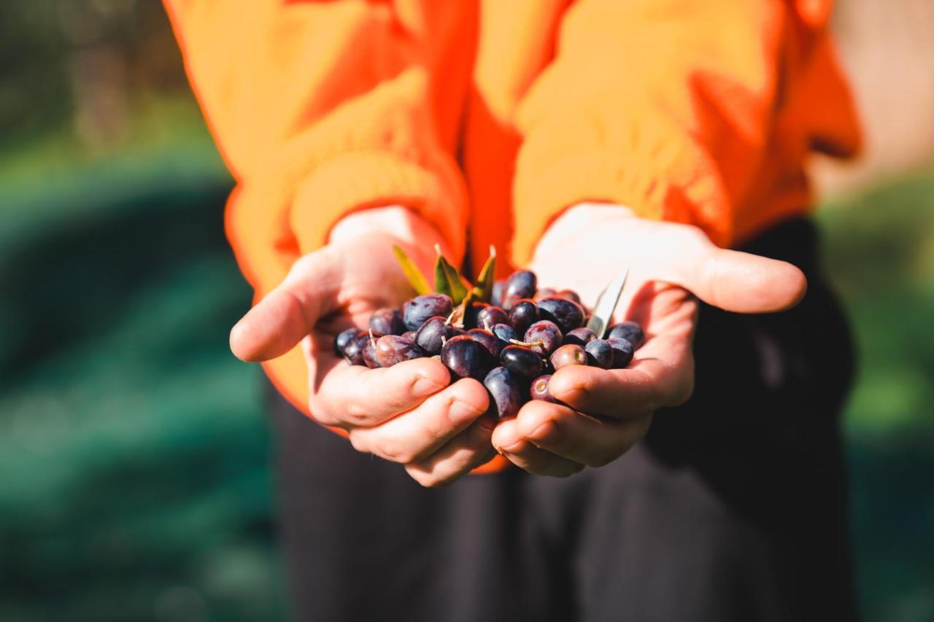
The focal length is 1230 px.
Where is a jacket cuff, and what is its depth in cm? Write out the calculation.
Position in the image: (377, 190)
Opposite edges: (295, 196), (465, 195)
Span in the image = √((465 - 295)² + (196 - 195)²) = 170 px
Real span ≈ 8.8 cm
Distance from the camera = focal length · real span / span in the image = 1230 · 8.8 / 170 = 63.7 cm
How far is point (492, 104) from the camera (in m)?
0.70
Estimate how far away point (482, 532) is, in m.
0.71
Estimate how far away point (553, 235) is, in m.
0.66
